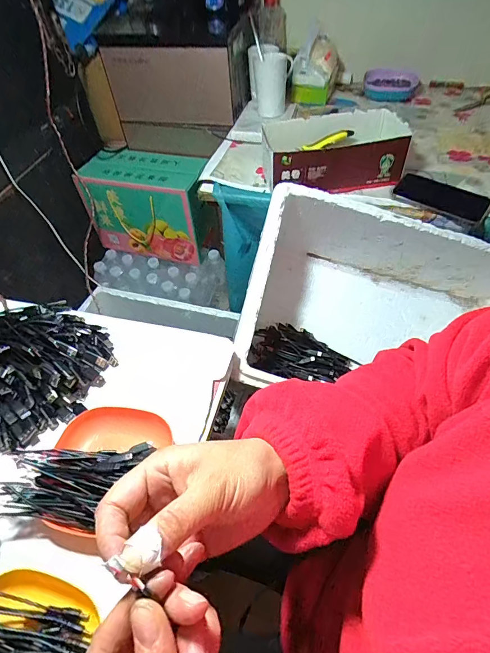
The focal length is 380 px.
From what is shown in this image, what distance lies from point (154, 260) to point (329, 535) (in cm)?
97.0

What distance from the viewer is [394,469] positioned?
300 millimetres

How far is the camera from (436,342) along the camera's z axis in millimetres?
346

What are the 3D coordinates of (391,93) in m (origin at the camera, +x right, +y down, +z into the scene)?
(0.371, -0.589, 0.962)

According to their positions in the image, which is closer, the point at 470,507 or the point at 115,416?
the point at 470,507

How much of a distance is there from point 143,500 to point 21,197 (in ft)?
2.662

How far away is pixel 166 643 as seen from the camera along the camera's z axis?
0.183 m

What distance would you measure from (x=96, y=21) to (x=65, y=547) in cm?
122.5

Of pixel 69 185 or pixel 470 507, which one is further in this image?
pixel 69 185

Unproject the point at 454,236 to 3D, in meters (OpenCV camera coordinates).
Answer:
(0.353, -0.151, 0.642)

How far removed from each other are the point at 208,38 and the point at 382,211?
64.2 cm

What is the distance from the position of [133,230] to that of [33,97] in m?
0.356

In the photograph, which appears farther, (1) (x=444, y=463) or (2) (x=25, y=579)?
(2) (x=25, y=579)

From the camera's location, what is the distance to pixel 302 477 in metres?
0.257

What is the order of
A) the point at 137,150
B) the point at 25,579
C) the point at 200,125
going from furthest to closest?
the point at 137,150
the point at 200,125
the point at 25,579

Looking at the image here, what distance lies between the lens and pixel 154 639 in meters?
0.183

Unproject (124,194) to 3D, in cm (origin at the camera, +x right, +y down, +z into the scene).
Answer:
(-30.2, -33.0, 95.5)

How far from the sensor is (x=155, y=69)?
0.852 meters

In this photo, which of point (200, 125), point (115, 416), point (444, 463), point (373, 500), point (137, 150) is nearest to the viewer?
point (444, 463)

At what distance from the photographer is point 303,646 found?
1.196 ft

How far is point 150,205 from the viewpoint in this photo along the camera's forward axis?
3.137 ft

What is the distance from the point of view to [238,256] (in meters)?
0.898
